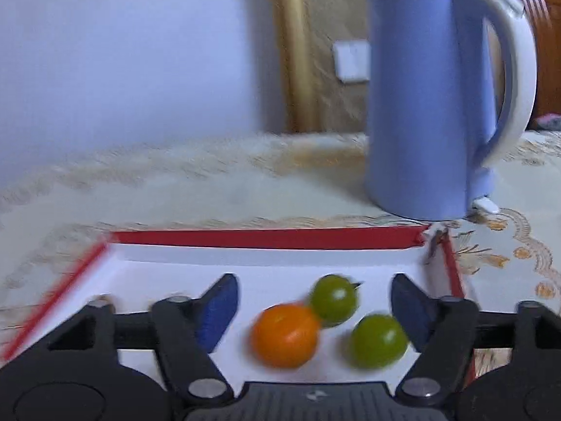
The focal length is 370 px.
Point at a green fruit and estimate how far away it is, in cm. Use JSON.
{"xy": [334, 299], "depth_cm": 23.3}
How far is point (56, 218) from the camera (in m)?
0.45
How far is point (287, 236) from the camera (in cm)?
30.0
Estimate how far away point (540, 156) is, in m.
0.46
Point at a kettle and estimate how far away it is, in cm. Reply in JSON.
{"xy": [436, 134], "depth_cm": 31.8}
